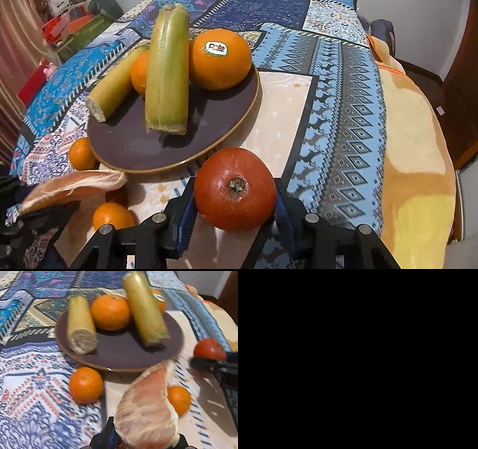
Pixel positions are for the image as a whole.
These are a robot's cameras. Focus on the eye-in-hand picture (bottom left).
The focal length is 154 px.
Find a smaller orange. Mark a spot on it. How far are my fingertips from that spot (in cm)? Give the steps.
Where the fingertips would meet: at (139, 422), depth ~ 13.1 cm
Smaller orange: at (85, 385), depth ~ 14.0 cm
Ahead = object depth - fingertip depth = 14.0 - 13.1 = 0.9 cm
Right of the fingertips ~ -5.1 cm
Down from the fingertips ~ -3.2 cm
Distance = sqrt(ahead**2 + right**2 + down**2) = sqrt(0.9**2 + (-5.1)**2 + (-3.2)**2) = 6.1 cm
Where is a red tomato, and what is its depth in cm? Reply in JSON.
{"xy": [209, 348], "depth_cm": 18.5}
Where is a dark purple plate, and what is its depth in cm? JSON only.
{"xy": [119, 356], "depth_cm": 19.1}
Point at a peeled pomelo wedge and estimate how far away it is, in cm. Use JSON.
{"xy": [147, 408], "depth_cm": 9.0}
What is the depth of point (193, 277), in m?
1.448
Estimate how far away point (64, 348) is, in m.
0.161
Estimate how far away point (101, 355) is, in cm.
18.3
